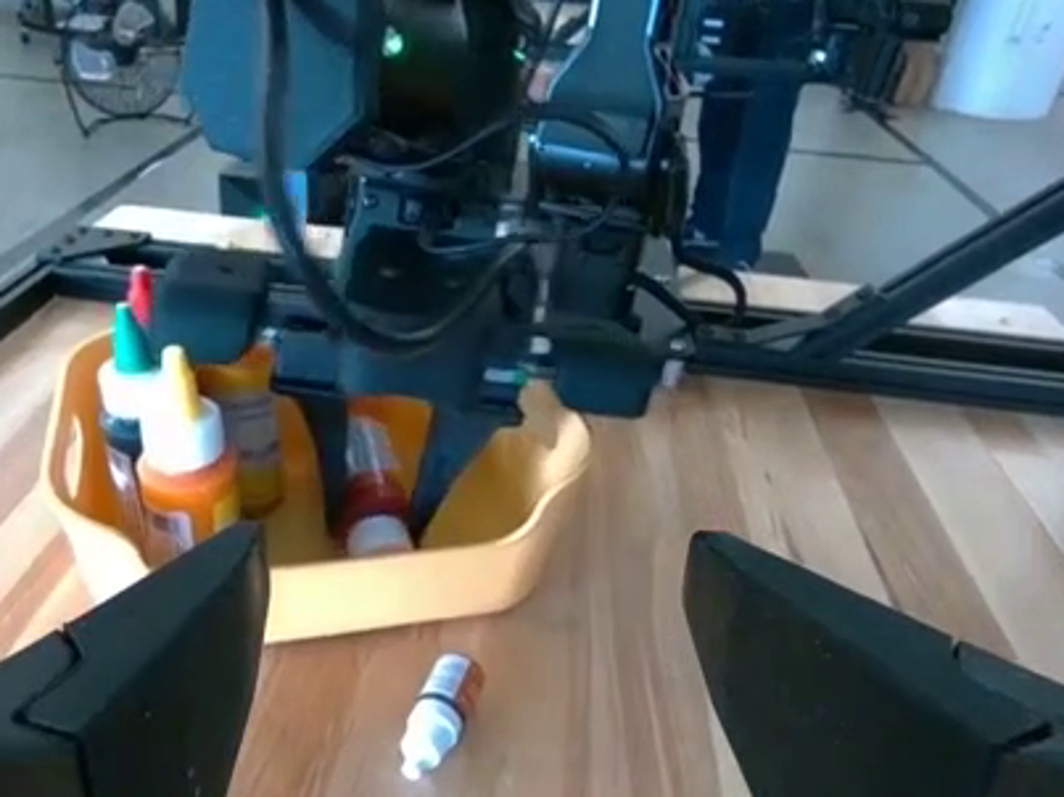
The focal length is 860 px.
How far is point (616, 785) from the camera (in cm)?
29.2
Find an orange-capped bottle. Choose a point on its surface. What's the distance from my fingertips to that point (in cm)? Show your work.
Where the fingertips would meet: at (496, 573), depth: about 11.0 cm
Orange-capped bottle: at (186, 468), depth: about 29.3 cm
Forward = object depth - fingertip depth = 29.3 - 11.0 = 18.3 cm
Right of the fingertips: about -8.9 cm
Down from the fingertips: about -0.4 cm
Total distance = sqrt(forward^2 + right^2 + down^2) = sqrt(18.3^2 + (-8.9)^2 + (-0.4)^2) = 20.4 cm
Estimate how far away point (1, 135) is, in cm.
378.1
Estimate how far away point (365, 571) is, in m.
0.32
